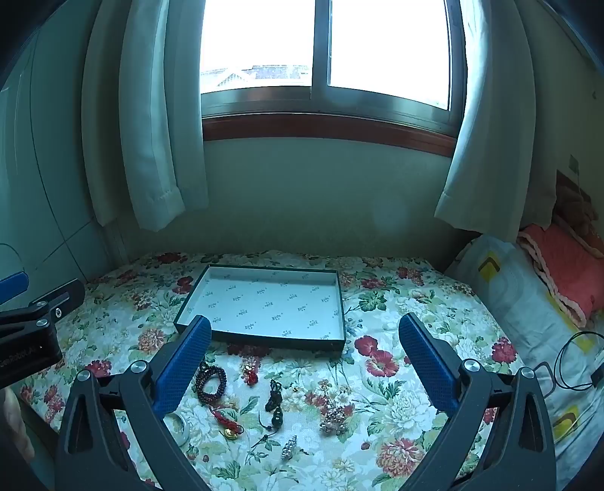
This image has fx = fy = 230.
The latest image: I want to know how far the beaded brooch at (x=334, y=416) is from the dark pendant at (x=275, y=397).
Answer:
about 9.6 cm
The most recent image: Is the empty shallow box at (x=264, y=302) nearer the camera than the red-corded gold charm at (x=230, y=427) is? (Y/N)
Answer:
N
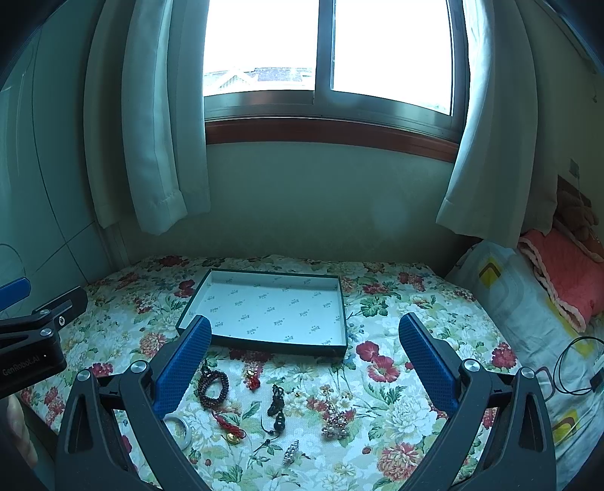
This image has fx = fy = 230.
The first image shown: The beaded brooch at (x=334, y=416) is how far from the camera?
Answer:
about 27.5 cm
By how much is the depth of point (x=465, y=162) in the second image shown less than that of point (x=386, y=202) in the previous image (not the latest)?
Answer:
24.1 cm
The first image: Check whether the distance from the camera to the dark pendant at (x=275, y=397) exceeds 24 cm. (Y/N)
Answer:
Y
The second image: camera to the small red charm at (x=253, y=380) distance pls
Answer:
about 33.3 cm
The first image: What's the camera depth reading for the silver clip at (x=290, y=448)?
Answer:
about 23.5 cm
